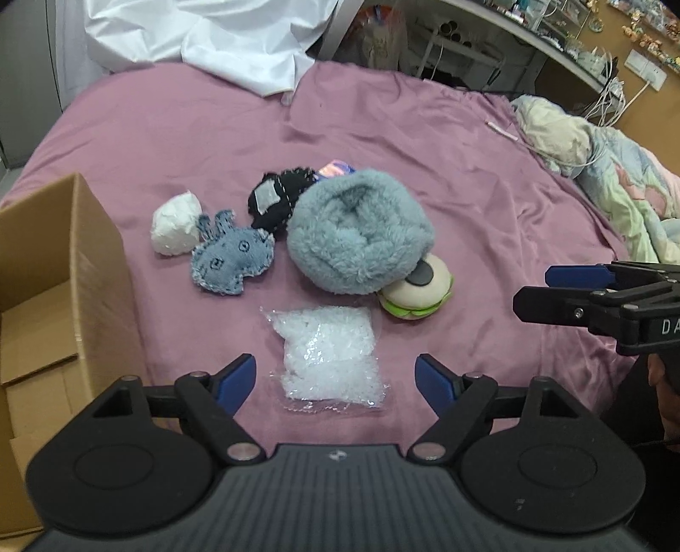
> Looking at a transparency of this image from its reverse side, is the white soft ball to the left or right?
(A) right
(B) left
A
> Setting something down next to the burger plush at (x=418, y=292) but not between the white soft ball and the burger plush at (x=418, y=292), which side of the burger plush at (x=418, y=292) should it go, right or left?
(A) left
(B) right
B
> Turned upside down by a half turn, would the image show the open cardboard box at (x=97, y=275) in its left half?
(A) yes
(B) no
B
